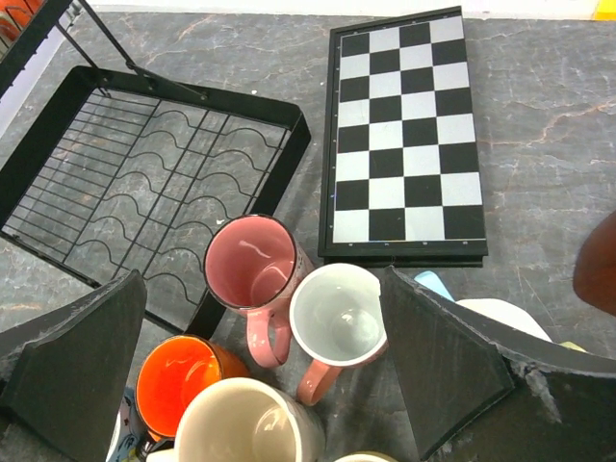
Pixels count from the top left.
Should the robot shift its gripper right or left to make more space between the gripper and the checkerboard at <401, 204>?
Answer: left
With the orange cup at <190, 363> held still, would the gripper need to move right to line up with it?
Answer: nope
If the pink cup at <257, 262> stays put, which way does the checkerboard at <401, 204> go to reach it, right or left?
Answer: left
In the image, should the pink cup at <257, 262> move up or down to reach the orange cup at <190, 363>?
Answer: down
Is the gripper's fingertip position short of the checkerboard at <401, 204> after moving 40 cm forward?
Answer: nope
